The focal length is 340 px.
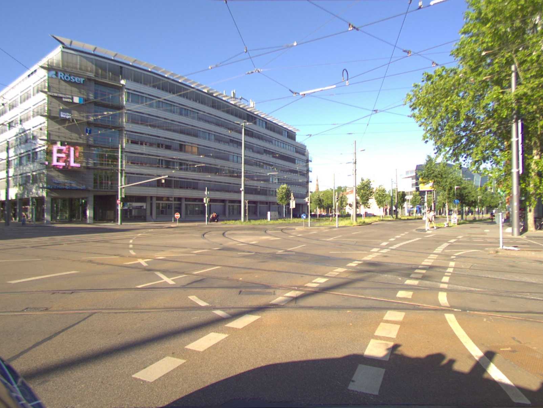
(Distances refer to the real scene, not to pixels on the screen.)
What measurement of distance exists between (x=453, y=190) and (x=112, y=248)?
4472 centimetres

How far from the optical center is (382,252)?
12098 millimetres

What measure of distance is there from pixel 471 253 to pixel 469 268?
11.7 ft

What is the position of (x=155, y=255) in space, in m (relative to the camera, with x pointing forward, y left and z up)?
(11.80, 4.00, -1.72)

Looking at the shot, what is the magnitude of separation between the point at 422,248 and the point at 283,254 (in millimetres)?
5609

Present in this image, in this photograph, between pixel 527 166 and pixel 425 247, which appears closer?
pixel 425 247

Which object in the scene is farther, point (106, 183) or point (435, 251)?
point (106, 183)

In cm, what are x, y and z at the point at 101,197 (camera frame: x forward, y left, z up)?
(5735, 2858, 108)

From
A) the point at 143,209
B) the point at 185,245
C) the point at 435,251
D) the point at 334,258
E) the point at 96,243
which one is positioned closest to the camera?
the point at 334,258

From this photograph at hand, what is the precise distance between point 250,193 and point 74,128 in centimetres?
3863

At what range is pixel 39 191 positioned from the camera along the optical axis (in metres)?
49.7

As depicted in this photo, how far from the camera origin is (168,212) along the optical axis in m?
60.8

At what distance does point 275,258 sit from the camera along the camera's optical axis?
427 inches

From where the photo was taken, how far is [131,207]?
56361 mm

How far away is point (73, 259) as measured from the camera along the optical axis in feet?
36.9

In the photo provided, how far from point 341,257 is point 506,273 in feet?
14.3

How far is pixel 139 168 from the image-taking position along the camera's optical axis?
55404 millimetres

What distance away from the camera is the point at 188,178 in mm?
62977

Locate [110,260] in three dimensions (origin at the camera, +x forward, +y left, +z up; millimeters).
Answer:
(10689, 5054, -1720)

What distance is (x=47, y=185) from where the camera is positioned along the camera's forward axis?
48.0 metres

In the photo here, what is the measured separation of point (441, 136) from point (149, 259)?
26491mm

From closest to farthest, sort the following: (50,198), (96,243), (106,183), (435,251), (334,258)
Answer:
1. (334,258)
2. (435,251)
3. (96,243)
4. (50,198)
5. (106,183)

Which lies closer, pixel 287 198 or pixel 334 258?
pixel 334 258
